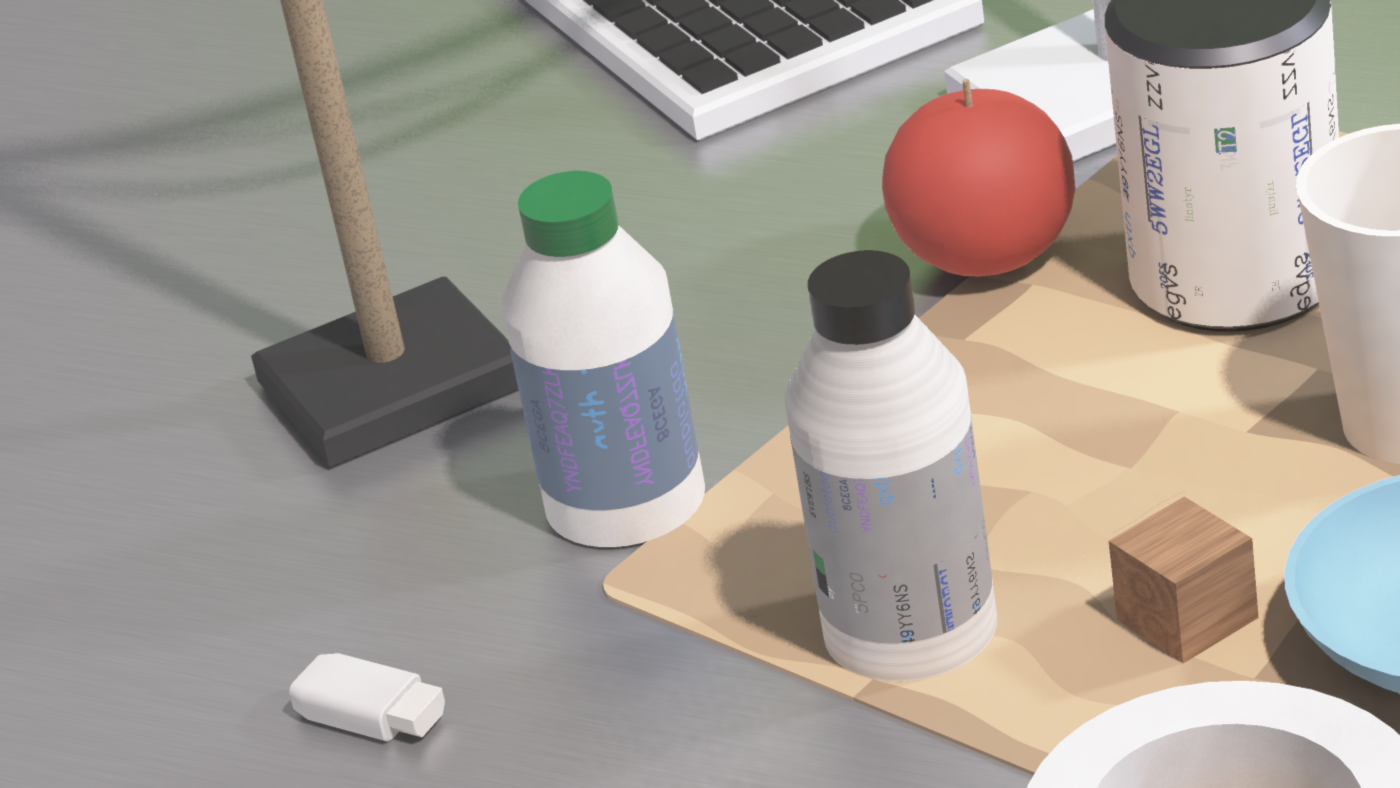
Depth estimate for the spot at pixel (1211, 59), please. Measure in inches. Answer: That's 46.1 in.
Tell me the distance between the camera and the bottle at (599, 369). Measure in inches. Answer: Its depth is about 45.1 in.
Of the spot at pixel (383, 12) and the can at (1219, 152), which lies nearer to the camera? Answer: The can at (1219, 152) is nearer the lens.
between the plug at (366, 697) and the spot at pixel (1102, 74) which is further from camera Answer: That's the spot at pixel (1102, 74).
